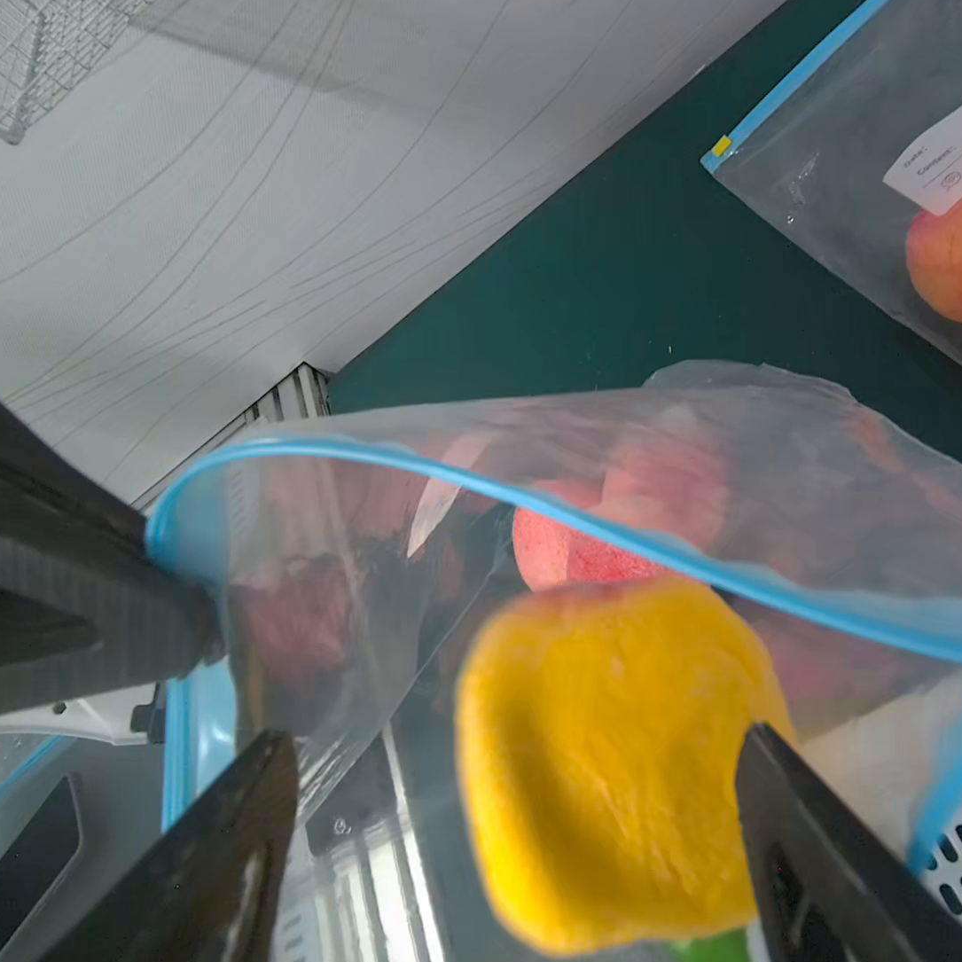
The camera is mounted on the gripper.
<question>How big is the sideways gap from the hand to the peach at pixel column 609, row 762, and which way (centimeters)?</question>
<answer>Right by 1.8cm</answer>
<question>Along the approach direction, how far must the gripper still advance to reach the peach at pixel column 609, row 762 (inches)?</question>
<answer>0.4in</answer>
